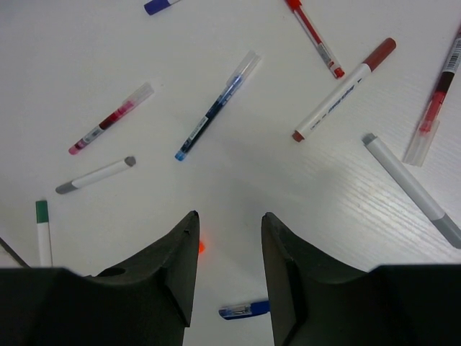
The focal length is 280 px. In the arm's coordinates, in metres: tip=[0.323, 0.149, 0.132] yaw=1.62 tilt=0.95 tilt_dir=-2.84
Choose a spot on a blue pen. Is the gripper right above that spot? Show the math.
Blue pen: at (252, 59)
Spot straight below the gripper: (278, 204)
Error right in the image ≈ -0.025 m
Error up in the image ≈ 0.152 m
Image right, in the arm's axes = (cos(yaw), sin(yaw)) = (cos(1.62), sin(1.62)) = (-0.049, 0.999)
Image up, in the arm's axes = (-sin(yaw), cos(yaw)) = (-0.999, -0.049)
Move = error right × image right + error up × image up = -0.025 × (-0.049, 0.999) + 0.152 × (-0.999, -0.049) = (-0.151, -0.032) m
New position = tip + move = (0.323, 0.149) + (-0.151, -0.032) = (0.172, 0.117) m
Distance to move = √((-0.151)² + (-0.032)²) = 0.154 m
Lined up (within 0.02 m)? 0.154 ≥ 0.02, so no
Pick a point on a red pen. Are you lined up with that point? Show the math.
Red pen: at (330, 60)
Spot straight below the gripper: (278, 204)
Error right in the image ≈ 0.054 m
Error up in the image ≈ 0.139 m
Image right, in the arm's axes = (cos(yaw), sin(yaw)) = (cos(1.62), sin(1.62)) = (-0.049, 0.999)
Image up, in the arm's axes = (-sin(yaw), cos(yaw)) = (-0.999, -0.049)
Move = error right × image right + error up × image up = 0.054 × (-0.049, 0.999) + 0.139 × (-0.999, -0.049) = (-0.142, 0.047) m
New position = tip + move = (0.323, 0.149) + (-0.142, 0.047) = (0.181, 0.196) m
Distance to move = √((-0.142)² + 0.047²) = 0.150 m
Lined up (within 0.02 m)? 0.150 ≥ 0.02, so no
